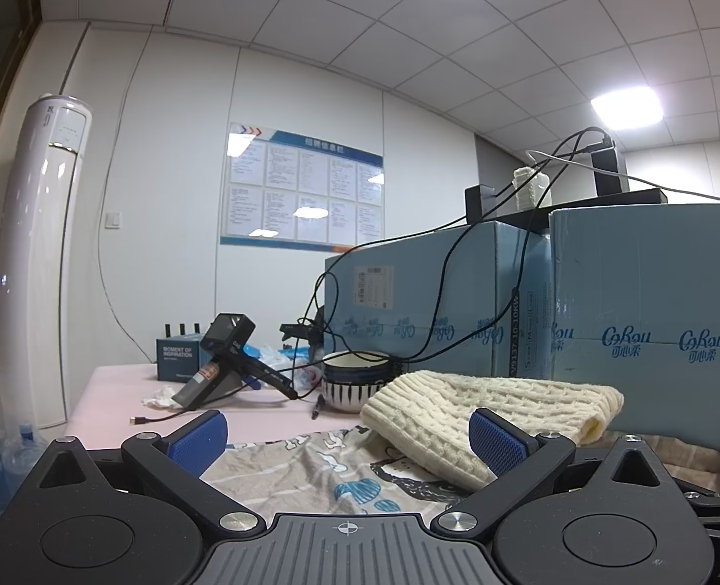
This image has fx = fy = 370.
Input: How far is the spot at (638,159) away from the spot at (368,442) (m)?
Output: My estimate is 4.01 m.
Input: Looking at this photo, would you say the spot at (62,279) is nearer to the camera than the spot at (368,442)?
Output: No.
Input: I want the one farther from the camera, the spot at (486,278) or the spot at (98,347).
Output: The spot at (98,347) is further away.
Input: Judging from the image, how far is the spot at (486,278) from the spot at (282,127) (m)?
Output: Straight line: 2.06 m.
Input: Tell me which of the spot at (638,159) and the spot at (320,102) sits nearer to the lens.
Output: Going with the spot at (320,102).
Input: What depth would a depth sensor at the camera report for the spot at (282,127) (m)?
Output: That's 2.12 m.
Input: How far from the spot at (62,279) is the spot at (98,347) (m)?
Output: Estimated: 0.52 m.
